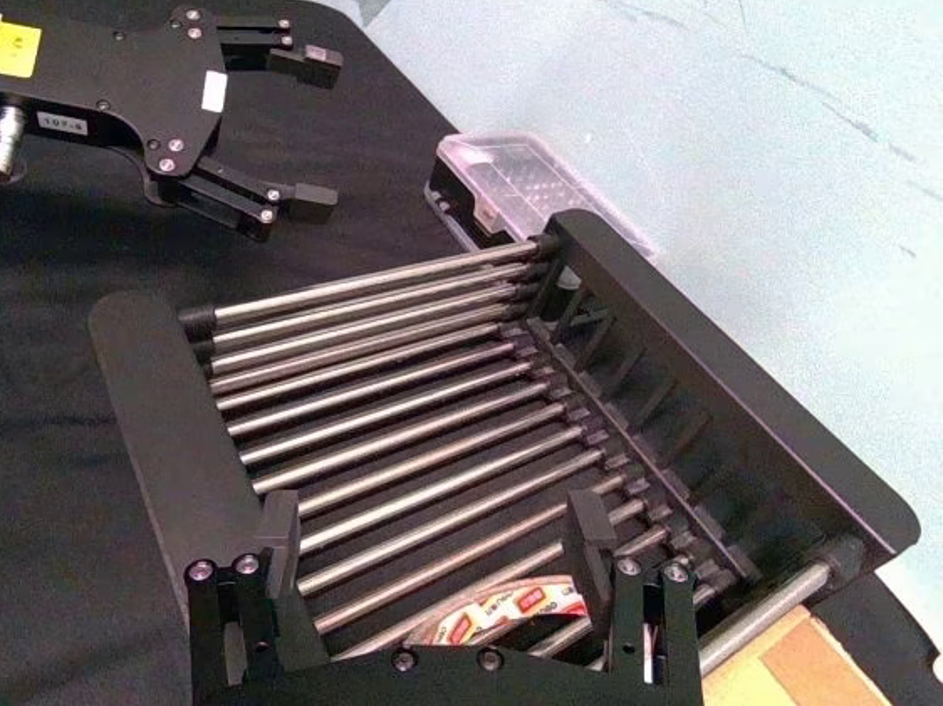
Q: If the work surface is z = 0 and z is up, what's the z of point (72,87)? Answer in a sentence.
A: Its height is 0.138 m.
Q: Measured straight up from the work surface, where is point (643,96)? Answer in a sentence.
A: It's 0.121 m up.
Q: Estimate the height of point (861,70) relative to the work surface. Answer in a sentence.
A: It's 0.196 m up.
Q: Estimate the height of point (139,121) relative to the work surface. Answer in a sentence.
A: Its height is 0.133 m.
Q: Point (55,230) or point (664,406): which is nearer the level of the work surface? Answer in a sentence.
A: Point (55,230) is lower.
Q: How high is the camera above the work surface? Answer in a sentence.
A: The camera is at 0.276 m.
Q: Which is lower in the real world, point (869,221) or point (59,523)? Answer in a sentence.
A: It's point (59,523).
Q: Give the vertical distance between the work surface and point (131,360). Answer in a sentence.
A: It's 0.087 m up.
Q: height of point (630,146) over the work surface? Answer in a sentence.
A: Its height is 0.088 m.
